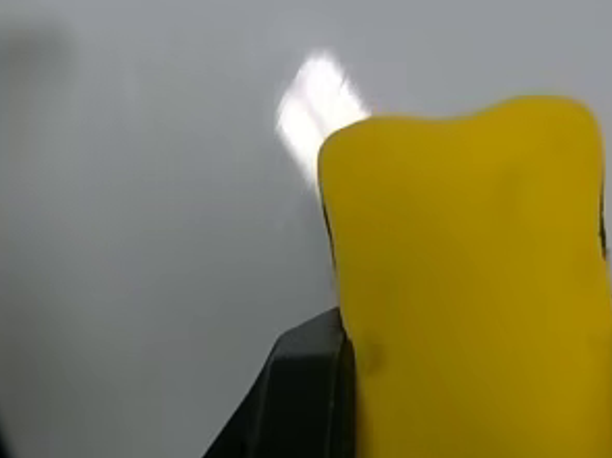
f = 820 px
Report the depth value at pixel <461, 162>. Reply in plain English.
8.9 cm or so.

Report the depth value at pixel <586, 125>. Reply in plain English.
9.2 cm or so.

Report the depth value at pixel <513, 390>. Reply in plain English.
7.6 cm or so.

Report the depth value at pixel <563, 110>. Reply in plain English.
9.2 cm or so.

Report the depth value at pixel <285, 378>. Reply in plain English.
7.6 cm or so.

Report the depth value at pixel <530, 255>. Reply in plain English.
8.3 cm or so.

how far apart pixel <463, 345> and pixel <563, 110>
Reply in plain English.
About 3.2 cm, straight-line.

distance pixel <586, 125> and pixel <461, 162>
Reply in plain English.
About 1.6 cm, straight-line.

